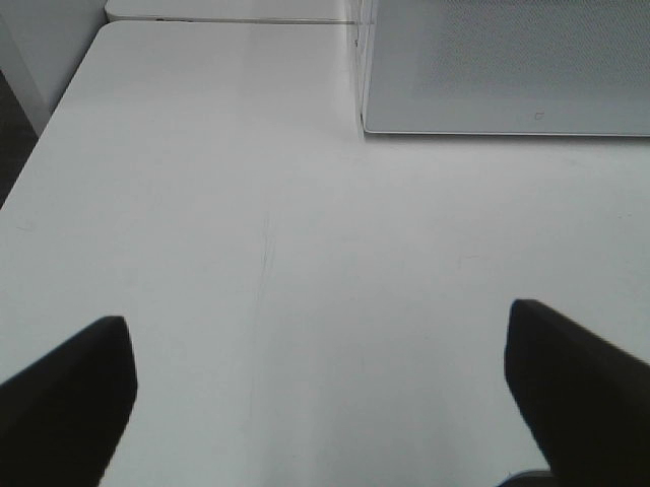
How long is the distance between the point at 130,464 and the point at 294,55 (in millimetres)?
507

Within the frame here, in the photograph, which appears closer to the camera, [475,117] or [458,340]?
[458,340]

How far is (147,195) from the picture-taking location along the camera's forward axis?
49.4 centimetres

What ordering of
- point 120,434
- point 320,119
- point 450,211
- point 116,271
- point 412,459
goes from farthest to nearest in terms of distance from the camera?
point 320,119 > point 450,211 > point 116,271 > point 412,459 > point 120,434

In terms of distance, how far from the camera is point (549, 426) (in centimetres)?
10.4

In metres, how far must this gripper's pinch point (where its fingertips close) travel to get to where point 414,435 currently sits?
0.263

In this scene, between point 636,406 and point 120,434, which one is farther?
point 120,434

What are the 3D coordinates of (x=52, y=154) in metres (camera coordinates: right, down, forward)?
(-0.284, -0.070, 0.531)

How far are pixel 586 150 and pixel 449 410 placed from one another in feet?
1.102

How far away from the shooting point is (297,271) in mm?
436

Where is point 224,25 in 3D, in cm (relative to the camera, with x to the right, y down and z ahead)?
(-13.7, -27.4, 70.6)

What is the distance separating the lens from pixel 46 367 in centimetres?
9.3

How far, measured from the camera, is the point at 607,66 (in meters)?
0.477

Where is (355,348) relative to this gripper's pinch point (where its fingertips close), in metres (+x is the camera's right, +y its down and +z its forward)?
(0.026, 0.067, 0.268)

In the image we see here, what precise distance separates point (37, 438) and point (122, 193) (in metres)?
0.444

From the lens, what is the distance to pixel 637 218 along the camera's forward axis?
0.477m

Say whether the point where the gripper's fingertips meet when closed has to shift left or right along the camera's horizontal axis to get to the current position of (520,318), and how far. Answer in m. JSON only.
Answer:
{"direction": "right", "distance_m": 0.045}

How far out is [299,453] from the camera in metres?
0.339

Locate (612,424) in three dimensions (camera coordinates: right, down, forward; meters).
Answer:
(0.048, 0.033, 0.083)

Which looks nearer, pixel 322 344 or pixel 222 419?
pixel 222 419

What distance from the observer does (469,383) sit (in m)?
0.373

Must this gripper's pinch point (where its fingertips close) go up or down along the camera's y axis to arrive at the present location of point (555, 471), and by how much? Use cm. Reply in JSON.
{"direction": "down", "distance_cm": 1.9}

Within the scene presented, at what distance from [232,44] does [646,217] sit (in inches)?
20.69

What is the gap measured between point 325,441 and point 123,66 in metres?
0.521

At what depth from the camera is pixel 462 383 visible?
1.222ft

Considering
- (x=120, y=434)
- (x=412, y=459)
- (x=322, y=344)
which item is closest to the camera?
(x=120, y=434)

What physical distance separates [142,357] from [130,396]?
28.6 centimetres
